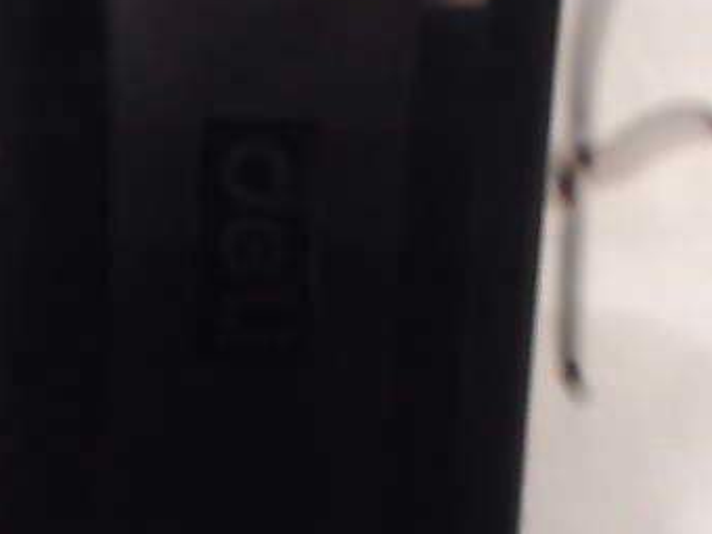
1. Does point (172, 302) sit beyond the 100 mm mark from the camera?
no
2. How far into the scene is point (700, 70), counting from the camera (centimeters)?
The depth is 12.7 cm.
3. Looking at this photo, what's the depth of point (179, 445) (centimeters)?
I'd estimate 8.6 cm.
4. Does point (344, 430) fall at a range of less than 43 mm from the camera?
no
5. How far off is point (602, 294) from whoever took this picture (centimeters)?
Somewhere near 13.1 cm.
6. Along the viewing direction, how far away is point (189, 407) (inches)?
It's 3.4 in away.
